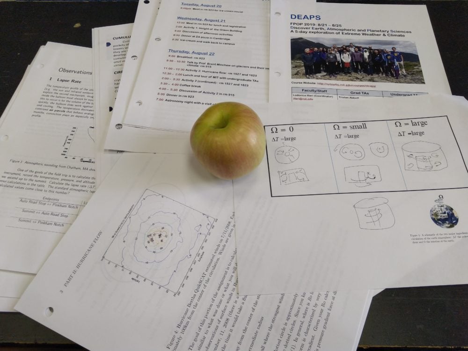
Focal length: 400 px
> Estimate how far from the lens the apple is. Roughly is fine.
37 cm
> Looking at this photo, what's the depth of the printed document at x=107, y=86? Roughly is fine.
47 cm
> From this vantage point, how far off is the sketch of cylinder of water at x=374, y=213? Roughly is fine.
38 cm
